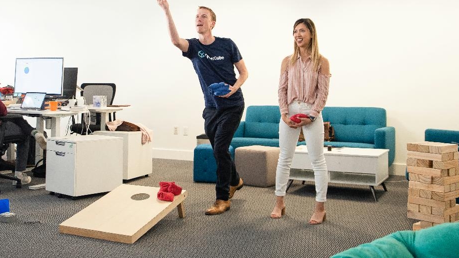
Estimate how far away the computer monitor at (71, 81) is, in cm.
660.5
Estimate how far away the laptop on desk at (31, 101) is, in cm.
568.4
